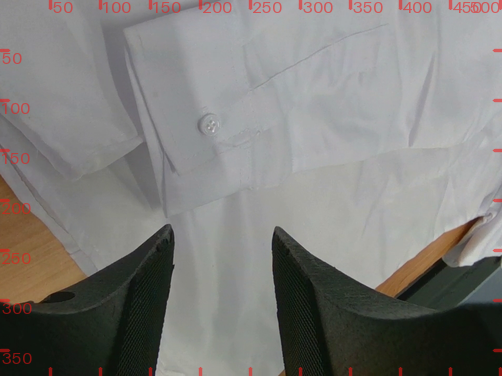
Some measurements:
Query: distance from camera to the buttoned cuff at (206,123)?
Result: 0.167 m.
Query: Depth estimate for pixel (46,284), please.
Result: 0.177 m.
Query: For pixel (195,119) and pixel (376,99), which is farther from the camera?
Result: Pixel (376,99).
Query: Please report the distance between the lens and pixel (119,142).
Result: 0.154 m.
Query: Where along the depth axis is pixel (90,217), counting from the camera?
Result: 0.178 m.
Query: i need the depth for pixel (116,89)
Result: 0.151 m.
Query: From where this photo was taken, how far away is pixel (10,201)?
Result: 0.152 m.
